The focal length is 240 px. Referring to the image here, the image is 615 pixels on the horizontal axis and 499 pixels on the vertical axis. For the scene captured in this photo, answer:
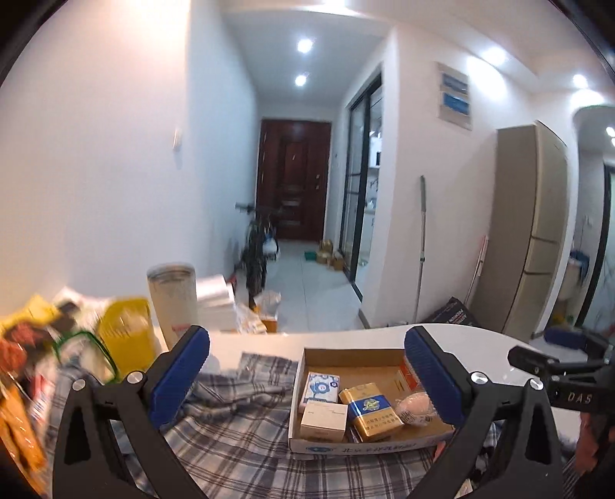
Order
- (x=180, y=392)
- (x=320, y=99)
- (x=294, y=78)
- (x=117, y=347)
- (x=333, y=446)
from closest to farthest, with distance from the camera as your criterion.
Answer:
(x=180, y=392) < (x=333, y=446) < (x=117, y=347) < (x=294, y=78) < (x=320, y=99)

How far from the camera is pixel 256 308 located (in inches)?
63.58

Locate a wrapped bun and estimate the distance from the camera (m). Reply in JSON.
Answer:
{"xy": [414, 408], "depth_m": 0.245}

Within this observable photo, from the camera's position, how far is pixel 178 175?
110.1 cm

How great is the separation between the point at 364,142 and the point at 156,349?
2517 mm

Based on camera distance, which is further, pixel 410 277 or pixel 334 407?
pixel 410 277

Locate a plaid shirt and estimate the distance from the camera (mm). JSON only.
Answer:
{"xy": [230, 441], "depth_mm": 226}

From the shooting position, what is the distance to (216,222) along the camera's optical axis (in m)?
1.915

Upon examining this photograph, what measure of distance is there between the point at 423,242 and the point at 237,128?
209.1cm

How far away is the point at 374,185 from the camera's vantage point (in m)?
2.407

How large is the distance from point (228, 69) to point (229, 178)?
1.092m

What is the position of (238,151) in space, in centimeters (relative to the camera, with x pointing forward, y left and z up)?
(236.8, 77.0, 120.5)

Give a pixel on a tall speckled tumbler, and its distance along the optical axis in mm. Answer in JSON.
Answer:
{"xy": [173, 299], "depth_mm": 310}

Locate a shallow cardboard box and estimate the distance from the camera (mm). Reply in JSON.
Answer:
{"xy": [346, 355], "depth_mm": 378}

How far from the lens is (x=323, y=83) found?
2494 millimetres

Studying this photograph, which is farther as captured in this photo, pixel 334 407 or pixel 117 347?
pixel 117 347

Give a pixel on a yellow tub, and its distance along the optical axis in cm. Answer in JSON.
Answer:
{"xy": [127, 333], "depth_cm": 28.1}

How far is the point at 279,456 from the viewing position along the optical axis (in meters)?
0.214

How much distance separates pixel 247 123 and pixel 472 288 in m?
3.065

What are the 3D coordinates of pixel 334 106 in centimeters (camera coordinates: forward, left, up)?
(340.4, -46.2, 259.6)

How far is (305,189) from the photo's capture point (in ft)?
13.091

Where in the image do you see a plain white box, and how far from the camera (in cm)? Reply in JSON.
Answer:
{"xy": [323, 416], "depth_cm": 23.3}

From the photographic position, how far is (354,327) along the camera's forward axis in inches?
71.84
